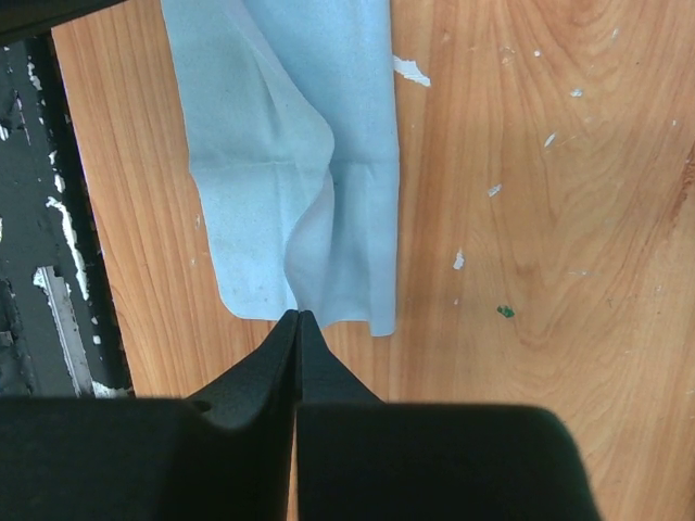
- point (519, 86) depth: 0.14 meters
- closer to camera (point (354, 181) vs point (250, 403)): point (250, 403)
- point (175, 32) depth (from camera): 0.14 meters
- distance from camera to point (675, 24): 0.13 meters
